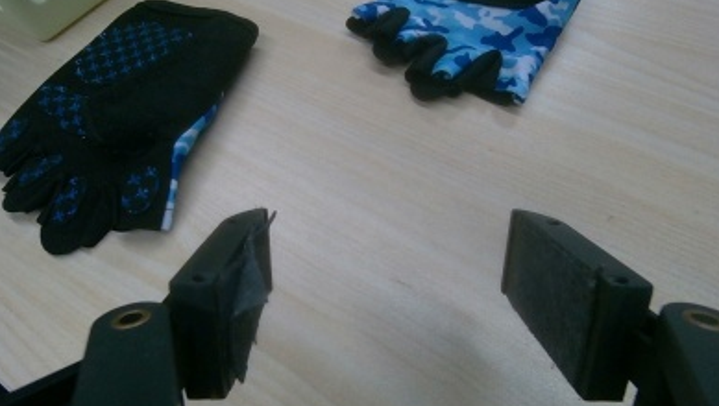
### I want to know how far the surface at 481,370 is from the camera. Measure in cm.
12.1 cm

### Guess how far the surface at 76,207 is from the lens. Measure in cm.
14.7 cm

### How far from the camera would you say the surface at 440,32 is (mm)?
183 mm

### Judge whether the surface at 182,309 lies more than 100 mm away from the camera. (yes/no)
no

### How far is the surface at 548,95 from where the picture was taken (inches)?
6.9 in

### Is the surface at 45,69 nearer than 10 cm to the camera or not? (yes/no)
no

